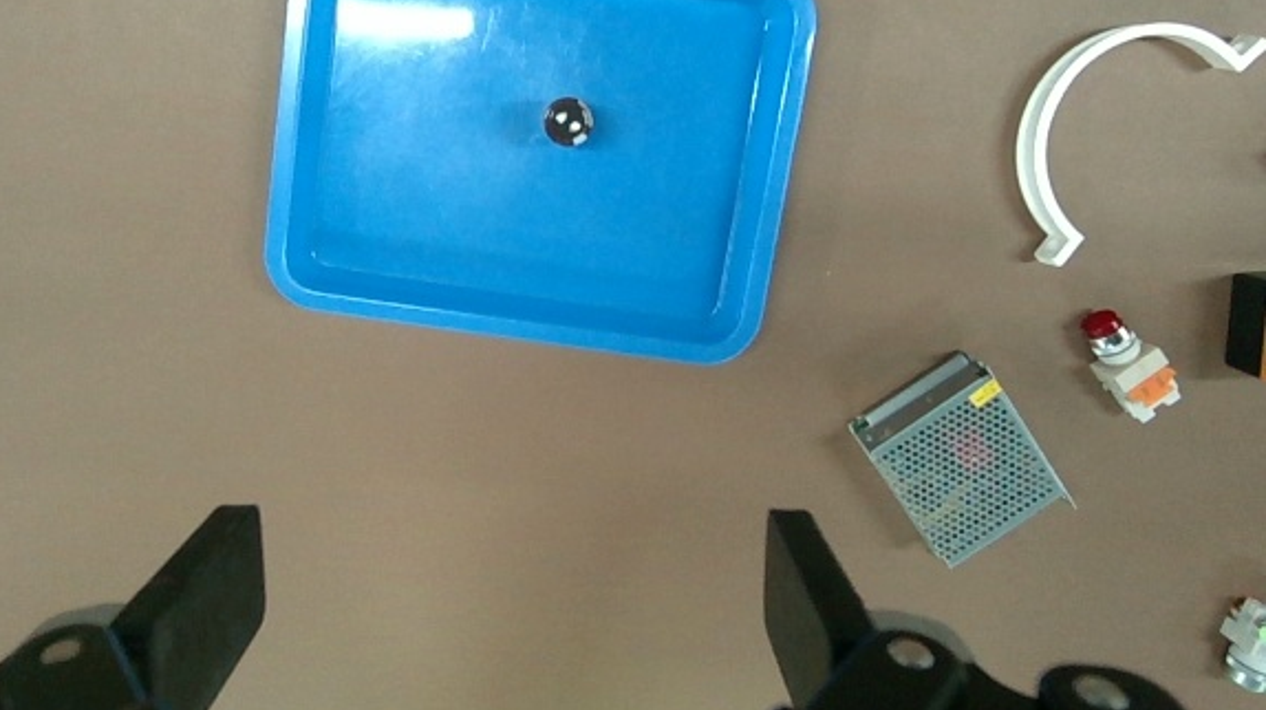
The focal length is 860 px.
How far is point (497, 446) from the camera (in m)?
0.62
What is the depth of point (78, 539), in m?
0.62
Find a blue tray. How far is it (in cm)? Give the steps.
Position in the image: (307, 137)
Edge pixels: (281, 97), (790, 170)
Apparent span = √((790 − 281)² + (170 − 97)²) = 514 px
Actual span ≈ 33.4 cm
Distance = focal length × actual span / apparent span = 860 × 33.4 / 514 = 55.9 cm
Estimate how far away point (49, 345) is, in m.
0.60
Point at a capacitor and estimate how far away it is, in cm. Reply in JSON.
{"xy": [570, 124], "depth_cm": 52.7}
